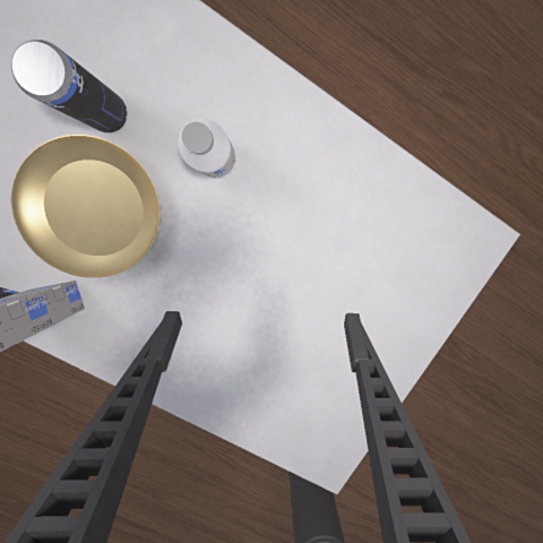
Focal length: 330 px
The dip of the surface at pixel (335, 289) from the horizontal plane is 0 degrees.
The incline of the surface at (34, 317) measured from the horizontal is 90 degrees.
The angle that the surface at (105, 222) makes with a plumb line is 90 degrees.
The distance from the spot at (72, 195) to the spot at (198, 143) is 9 inches.
